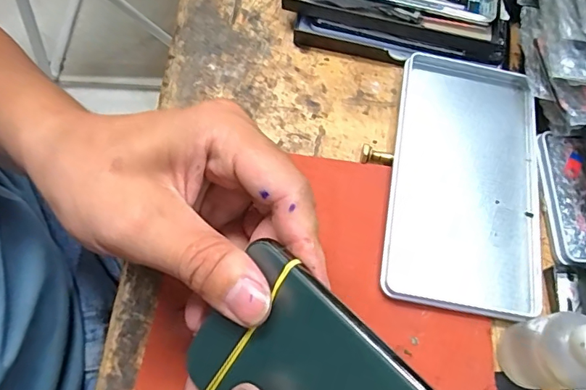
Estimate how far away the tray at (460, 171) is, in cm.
32.9
